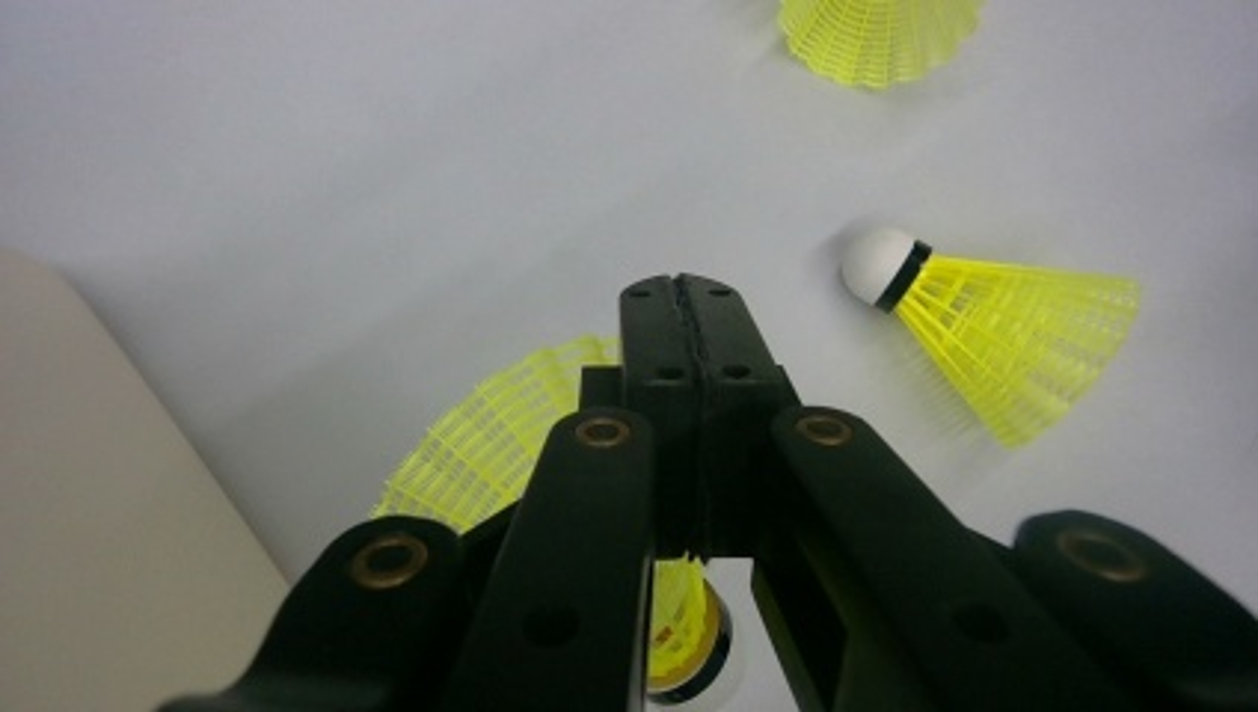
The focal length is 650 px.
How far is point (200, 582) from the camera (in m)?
0.154
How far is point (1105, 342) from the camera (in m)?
0.183
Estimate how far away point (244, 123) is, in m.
0.221
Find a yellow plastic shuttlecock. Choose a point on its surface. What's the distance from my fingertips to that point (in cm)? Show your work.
Where the fingertips would meet: pixel (657, 328), depth ≈ 10.8 cm
Yellow plastic shuttlecock: pixel (870, 43), depth ≈ 23.8 cm
Ahead = object depth − fingertip depth = 23.8 − 10.8 = 13.0 cm
Right of the fingertips ≈ 8.5 cm
Down from the fingertips ≈ -11.2 cm
Distance = √(ahead² + right² + down²) = √(13.0² + 8.5² + (-11.2)²) = 19.1 cm
